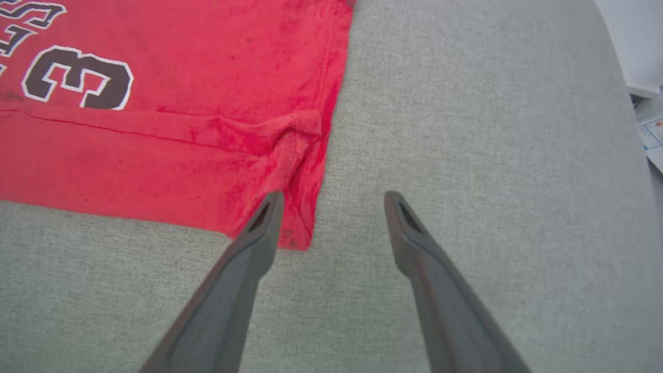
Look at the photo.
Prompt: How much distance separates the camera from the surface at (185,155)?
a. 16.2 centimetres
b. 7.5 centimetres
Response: a

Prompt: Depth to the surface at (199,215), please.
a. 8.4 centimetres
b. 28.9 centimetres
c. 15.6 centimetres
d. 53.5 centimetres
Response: c

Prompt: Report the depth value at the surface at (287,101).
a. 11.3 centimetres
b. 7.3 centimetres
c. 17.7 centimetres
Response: c

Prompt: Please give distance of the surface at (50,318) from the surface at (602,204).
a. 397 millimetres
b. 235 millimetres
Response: a

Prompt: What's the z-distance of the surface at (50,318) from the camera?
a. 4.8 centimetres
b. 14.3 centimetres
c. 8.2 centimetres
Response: b

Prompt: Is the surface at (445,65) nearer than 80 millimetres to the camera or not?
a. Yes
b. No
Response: b

